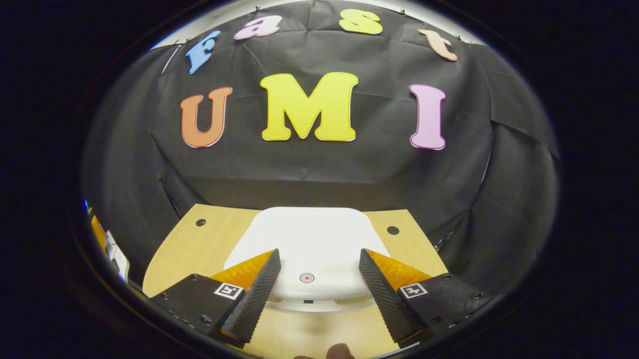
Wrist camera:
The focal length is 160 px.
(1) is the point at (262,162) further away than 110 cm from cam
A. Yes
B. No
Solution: B
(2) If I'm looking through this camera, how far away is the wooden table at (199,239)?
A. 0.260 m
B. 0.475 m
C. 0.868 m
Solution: B
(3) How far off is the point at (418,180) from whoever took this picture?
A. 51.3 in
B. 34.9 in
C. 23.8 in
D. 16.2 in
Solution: C
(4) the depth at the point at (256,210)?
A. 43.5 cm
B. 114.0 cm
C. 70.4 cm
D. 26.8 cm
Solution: C
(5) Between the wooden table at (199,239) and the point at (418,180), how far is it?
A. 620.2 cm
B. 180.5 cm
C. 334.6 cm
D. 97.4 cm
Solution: D
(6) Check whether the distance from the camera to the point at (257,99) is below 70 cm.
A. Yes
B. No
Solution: A
